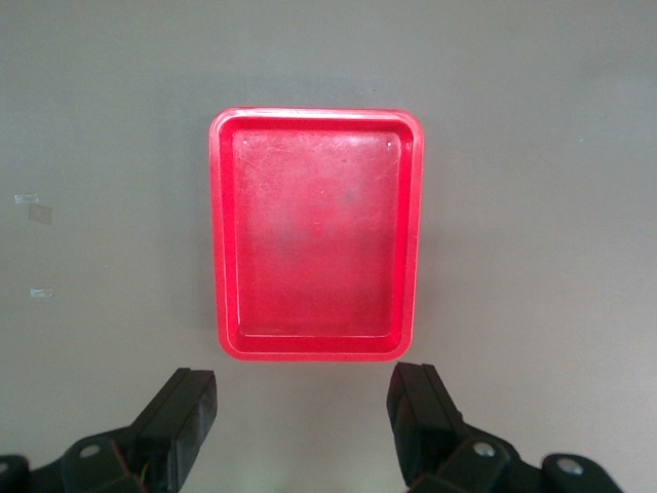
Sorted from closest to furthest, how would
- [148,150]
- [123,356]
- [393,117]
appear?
[393,117]
[148,150]
[123,356]

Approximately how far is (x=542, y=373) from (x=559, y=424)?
0.096 metres

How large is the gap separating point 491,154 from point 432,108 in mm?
99

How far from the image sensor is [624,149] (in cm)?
52.2

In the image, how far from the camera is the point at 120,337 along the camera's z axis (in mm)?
570

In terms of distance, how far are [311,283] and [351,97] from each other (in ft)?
0.828

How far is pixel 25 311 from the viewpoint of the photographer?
56.0 cm

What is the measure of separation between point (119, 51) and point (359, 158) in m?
0.328

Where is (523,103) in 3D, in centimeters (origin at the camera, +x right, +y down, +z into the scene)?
(24.7, -18.7, 50.8)

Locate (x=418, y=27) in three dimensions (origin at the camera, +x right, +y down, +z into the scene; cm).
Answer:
(10.8, -27.3, 48.8)

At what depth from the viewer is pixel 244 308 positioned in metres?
0.558

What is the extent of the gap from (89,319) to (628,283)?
772 millimetres

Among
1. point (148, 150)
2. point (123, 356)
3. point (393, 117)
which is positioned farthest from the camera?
point (123, 356)

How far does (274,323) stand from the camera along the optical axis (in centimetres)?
56.4

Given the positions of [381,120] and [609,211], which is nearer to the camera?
[381,120]

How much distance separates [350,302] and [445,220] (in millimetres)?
172

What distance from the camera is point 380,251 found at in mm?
545

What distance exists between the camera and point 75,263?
0.546 meters

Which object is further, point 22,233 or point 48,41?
point 22,233

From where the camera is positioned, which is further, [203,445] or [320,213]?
[203,445]

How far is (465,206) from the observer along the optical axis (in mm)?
536

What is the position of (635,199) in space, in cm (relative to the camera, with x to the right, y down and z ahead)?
(41.6, -6.6, 53.7)

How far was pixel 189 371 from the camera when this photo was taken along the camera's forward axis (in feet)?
0.571
